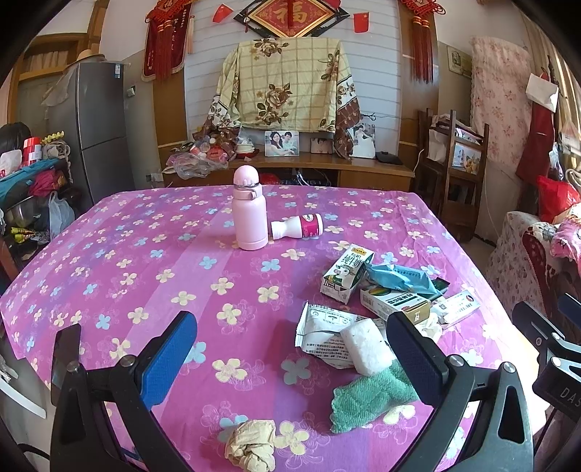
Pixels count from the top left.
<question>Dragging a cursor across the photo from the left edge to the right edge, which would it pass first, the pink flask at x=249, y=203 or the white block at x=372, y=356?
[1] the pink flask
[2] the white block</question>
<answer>[1]</answer>
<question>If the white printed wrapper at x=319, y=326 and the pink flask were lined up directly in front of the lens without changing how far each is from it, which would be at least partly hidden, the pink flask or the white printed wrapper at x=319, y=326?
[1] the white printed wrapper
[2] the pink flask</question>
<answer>[2]</answer>
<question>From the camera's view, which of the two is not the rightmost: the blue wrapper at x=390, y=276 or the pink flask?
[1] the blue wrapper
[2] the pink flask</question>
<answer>[2]</answer>
